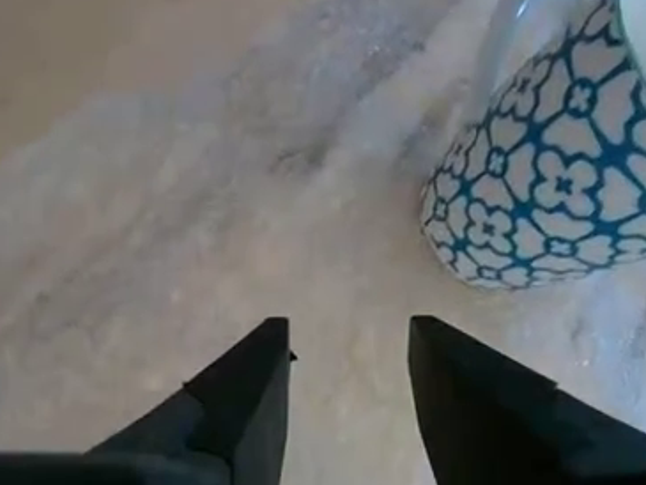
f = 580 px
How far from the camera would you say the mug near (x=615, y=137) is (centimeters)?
about 17.2 centimeters
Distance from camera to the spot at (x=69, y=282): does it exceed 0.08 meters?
yes
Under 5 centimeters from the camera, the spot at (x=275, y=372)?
no
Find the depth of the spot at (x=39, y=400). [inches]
about 6.3 inches
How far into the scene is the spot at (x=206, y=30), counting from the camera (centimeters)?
about 23.6 centimeters
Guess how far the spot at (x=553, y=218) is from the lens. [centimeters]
about 19.9 centimeters
